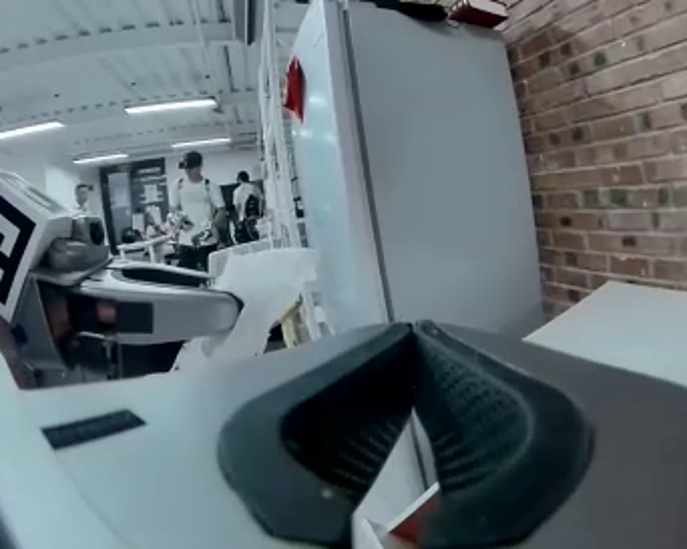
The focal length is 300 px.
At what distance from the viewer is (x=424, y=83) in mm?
571

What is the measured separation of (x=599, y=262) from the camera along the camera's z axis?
66.1 cm

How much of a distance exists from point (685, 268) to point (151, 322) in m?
0.891

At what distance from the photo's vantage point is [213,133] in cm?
392.4

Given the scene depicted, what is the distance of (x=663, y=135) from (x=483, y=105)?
445mm

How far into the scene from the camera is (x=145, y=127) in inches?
143.55

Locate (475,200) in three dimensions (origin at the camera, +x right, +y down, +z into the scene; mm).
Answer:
(317, -170, 678)

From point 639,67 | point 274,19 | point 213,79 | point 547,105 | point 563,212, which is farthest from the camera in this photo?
point 213,79

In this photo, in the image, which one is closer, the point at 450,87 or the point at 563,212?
the point at 450,87

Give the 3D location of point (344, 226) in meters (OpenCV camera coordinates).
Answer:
(0.001, -0.098, 0.632)

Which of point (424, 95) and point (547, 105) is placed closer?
point (424, 95)

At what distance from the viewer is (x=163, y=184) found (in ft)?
14.176

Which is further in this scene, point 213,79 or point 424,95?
point 213,79

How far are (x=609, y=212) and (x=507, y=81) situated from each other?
0.458 metres

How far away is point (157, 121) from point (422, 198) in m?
4.455

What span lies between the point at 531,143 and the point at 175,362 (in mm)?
957

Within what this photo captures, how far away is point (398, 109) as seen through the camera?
567 mm

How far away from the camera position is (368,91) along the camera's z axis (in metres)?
0.538

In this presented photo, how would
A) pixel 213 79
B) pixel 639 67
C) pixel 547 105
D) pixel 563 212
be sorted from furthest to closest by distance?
pixel 213 79, pixel 563 212, pixel 547 105, pixel 639 67

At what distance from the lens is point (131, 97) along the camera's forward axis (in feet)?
11.280

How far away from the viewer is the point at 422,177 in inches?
24.40

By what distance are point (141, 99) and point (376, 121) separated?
15.082 feet

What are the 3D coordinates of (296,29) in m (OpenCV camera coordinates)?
(-0.254, -1.022, 1.050)
